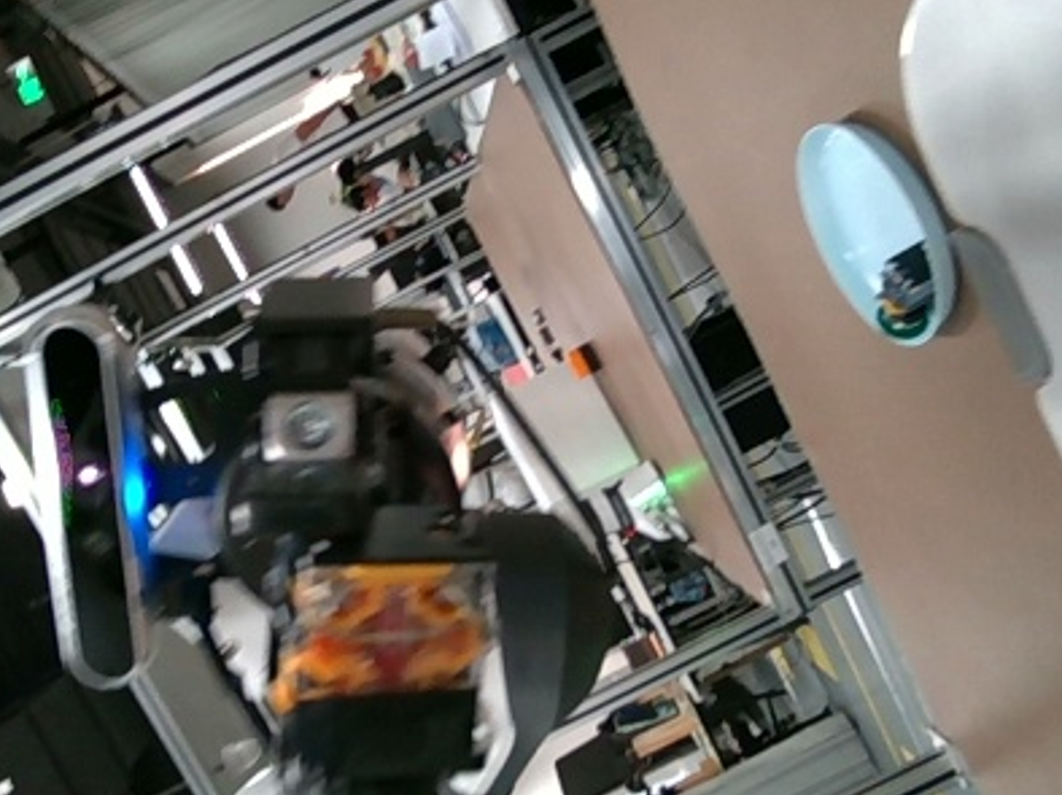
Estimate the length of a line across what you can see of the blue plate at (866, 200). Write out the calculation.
True size ~ 17.4 cm
Opposite edges: (825, 124), (931, 336)
Size in the image = sqrt((931 - 825)**2 + (336 - 124)**2) = 237 px
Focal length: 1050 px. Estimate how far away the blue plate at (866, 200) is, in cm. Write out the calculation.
Depth = focal length * true size / size in the image = 1050 * 17.4 / 237 = 77.1 cm
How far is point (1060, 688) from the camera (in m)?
0.884
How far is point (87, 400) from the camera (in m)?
0.301
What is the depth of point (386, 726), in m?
0.203
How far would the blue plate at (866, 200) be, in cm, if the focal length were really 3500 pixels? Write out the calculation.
Depth = focal length * true size / size in the image = 3500 * 17.4 / 237 = 257.0 cm
